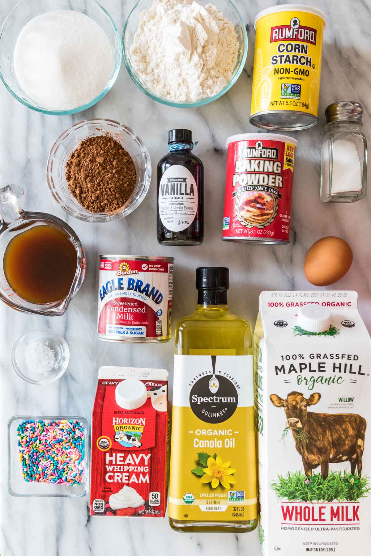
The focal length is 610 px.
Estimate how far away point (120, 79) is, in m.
0.66
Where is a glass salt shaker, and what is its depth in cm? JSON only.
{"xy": [343, 154], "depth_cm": 62.2}
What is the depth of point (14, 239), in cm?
62.0
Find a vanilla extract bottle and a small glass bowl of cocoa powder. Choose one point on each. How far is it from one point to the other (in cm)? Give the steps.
Vanilla extract bottle: at (180, 192), depth ~ 60.0 cm
Small glass bowl of cocoa powder: at (99, 170), depth ~ 61.0 cm
Offset in the image plane ~ 8.4 cm
Depth offset = 61.0 - 60.0 = 1.0 cm
Straight-line distance = sqrt(offset in the image plane**2 + depth offset**2) = sqrt(8.4**2 + 1.0**2) = 8.5 cm
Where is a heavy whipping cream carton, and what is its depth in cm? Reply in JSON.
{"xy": [130, 442], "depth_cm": 59.6}
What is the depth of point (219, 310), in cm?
60.8
